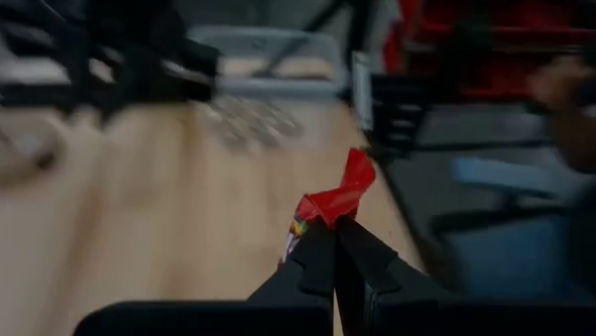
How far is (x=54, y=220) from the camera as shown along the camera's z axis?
0.456 m

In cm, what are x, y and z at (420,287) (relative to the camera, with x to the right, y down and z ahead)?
(2.3, 2.2, 6.0)

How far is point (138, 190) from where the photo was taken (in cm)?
50.6

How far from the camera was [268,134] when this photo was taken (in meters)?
0.625

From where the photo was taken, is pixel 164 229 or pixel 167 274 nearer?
pixel 167 274

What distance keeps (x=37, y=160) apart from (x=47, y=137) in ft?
0.147

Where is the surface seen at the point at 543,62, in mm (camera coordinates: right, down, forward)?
(1277, -551, 1698)

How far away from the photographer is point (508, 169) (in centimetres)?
88.7

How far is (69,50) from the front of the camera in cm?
26.2

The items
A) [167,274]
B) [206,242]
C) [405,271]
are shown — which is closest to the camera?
[405,271]

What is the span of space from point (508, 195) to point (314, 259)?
1021mm

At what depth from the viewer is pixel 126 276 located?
0.406m

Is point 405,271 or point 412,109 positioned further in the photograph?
point 412,109

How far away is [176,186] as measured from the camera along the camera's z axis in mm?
519

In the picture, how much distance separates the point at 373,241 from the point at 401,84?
0.736m

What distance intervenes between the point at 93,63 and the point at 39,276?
11.64 inches

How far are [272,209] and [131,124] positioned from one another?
1.092ft

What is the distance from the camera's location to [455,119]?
6.732 feet

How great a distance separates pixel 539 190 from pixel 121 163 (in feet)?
3.192

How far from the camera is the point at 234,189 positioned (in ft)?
1.716

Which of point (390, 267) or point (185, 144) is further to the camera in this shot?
point (185, 144)

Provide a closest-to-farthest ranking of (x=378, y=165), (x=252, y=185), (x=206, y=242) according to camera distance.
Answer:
(x=206, y=242) → (x=252, y=185) → (x=378, y=165)

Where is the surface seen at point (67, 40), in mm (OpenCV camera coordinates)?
(-186, -102, 261)
